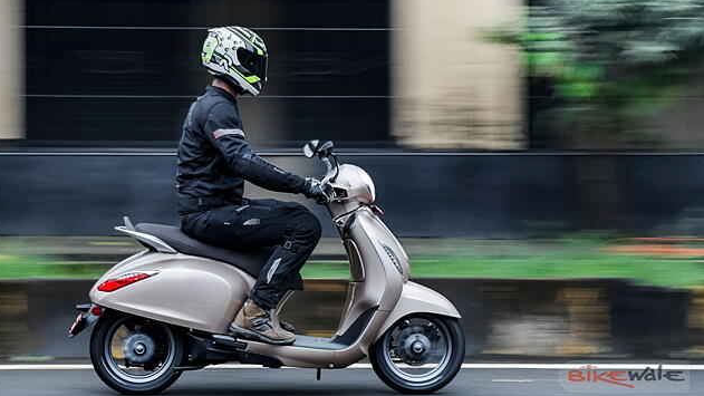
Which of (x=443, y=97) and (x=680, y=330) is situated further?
(x=443, y=97)

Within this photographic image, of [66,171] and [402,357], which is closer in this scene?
[402,357]

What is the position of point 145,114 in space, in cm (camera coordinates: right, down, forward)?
(-174, -71, 1074)

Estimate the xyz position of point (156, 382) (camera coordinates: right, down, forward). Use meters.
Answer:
(-1.07, 1.01, 6.96)

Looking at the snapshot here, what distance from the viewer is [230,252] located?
693 cm

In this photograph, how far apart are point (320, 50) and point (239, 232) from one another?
4219 millimetres

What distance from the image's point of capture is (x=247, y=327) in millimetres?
6835

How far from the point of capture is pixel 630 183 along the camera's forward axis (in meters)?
10.5

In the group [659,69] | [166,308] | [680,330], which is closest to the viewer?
[166,308]

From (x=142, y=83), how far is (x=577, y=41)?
11.9 feet

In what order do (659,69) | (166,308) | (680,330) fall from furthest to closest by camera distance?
(659,69)
(680,330)
(166,308)

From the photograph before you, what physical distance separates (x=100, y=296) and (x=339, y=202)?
1377 mm

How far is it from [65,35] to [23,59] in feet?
1.35

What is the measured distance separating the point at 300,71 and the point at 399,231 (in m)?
1.60

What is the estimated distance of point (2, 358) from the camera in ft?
27.2

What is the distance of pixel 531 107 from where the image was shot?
10.7 meters

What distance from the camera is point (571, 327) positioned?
333 inches

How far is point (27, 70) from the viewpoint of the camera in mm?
10731

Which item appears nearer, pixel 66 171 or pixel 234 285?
pixel 234 285

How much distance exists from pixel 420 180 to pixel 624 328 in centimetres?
263

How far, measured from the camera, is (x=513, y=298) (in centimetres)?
850

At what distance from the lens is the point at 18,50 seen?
1071 centimetres

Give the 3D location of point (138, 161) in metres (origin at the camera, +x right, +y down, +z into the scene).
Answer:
(-1.77, -0.31, 10.54)
